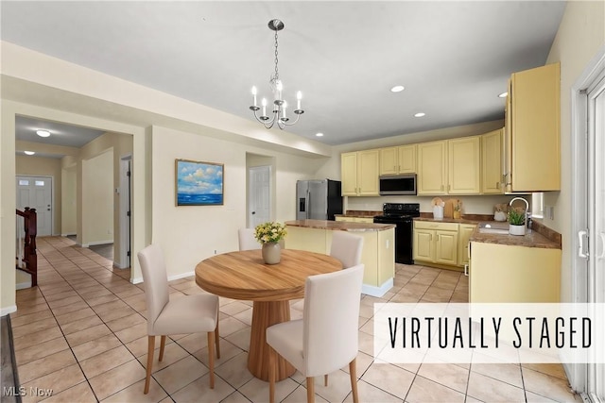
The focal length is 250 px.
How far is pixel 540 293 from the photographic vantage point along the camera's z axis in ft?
6.70

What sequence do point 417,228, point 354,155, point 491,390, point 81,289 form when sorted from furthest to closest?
point 354,155 > point 417,228 > point 81,289 > point 491,390

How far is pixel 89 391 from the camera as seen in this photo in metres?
1.64

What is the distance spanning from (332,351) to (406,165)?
4.39m

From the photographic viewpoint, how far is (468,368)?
1.87m

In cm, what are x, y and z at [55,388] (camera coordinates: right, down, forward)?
(-161, 122, 166)

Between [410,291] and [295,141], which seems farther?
[295,141]

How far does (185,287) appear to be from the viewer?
3.55 m

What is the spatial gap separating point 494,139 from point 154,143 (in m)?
5.10

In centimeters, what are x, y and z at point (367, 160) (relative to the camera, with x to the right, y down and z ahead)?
(141, -88, 552)

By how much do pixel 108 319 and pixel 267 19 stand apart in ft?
10.4

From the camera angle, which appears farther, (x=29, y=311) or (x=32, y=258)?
(x=32, y=258)

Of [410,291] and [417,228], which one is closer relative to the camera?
[410,291]

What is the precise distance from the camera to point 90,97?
2.61 metres

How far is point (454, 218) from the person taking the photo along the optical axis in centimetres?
469

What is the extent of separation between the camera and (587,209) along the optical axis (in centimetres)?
156

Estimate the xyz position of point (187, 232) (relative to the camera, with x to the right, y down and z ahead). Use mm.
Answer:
(-1821, 495, 4031)

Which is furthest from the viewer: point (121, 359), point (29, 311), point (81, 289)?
point (81, 289)

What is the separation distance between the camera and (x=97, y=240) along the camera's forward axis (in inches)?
264

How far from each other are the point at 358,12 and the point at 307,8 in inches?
14.5

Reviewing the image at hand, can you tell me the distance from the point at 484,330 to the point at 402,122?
10.9 ft

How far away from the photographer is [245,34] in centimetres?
206

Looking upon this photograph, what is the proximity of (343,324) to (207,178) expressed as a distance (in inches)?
139
